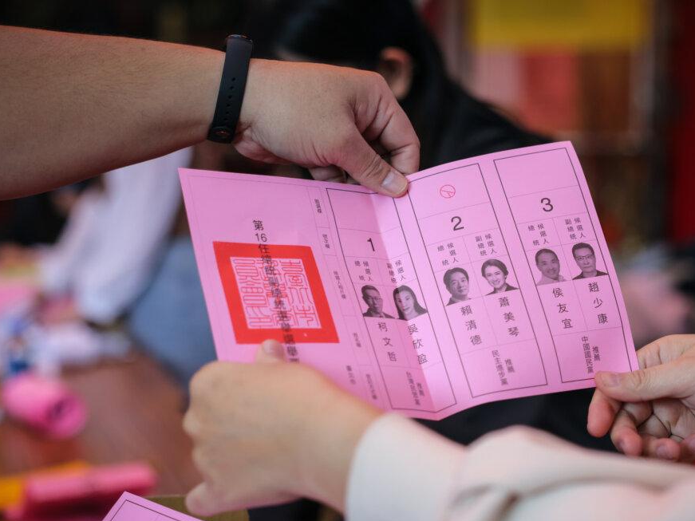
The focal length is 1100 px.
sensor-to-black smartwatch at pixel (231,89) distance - 618mm.
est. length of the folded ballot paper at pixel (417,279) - 233mm.
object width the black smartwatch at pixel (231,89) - 15mm.
